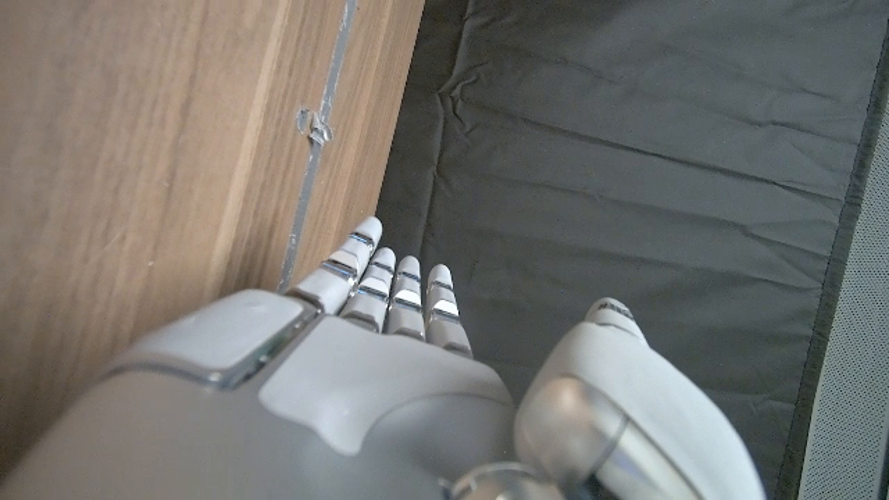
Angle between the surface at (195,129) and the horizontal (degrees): 0 deg
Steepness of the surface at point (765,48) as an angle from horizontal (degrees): 89 deg
